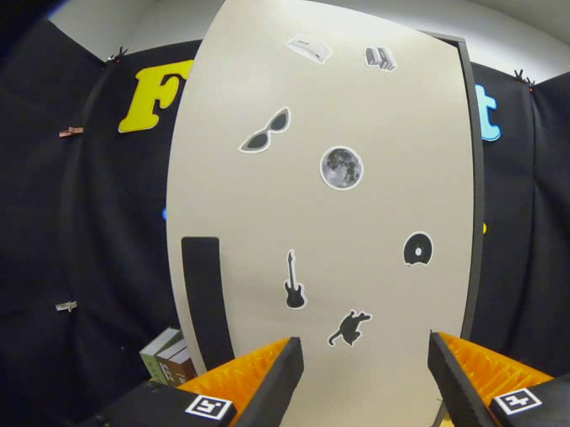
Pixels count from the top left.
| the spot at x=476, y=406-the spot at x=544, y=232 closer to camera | spot at x=476, y=406 |
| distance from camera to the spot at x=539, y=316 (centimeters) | 73.9 |
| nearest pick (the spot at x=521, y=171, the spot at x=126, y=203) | spot at x=126, y=203 |
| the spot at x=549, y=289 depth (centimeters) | 72.2 |
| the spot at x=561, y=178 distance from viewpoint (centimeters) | 70.4 |
